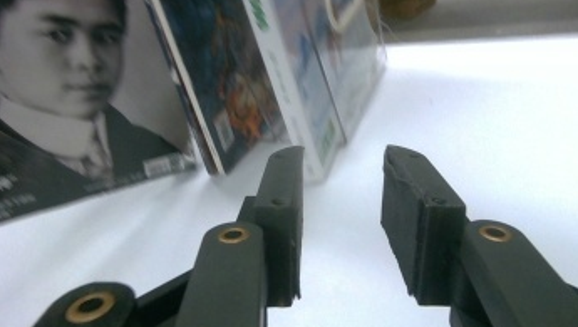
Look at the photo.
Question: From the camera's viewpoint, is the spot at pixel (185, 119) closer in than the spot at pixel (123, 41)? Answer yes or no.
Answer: No

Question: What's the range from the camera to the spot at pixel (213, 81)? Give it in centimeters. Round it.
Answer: 31

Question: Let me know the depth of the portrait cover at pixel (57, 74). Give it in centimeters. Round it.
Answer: 28

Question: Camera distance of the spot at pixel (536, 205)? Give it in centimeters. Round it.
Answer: 23

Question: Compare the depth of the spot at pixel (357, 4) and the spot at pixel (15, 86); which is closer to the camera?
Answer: spot at pixel (15, 86)

